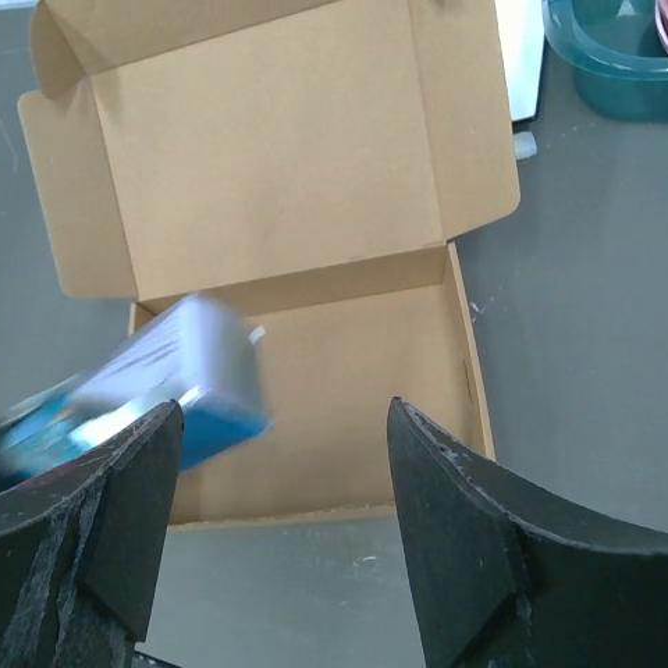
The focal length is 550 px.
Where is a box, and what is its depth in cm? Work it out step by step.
Position in the image: (262, 153)
Endpoints: (31, 157), (512, 157)
Apparent size = 512 - 31 = 481 px
Real size ≈ 34.8 cm
Depth = focal length × real size / apparent size = 550 × 34.8 / 481 = 39.8 cm
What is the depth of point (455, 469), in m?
0.097
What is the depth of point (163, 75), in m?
0.415
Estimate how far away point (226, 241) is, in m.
0.427
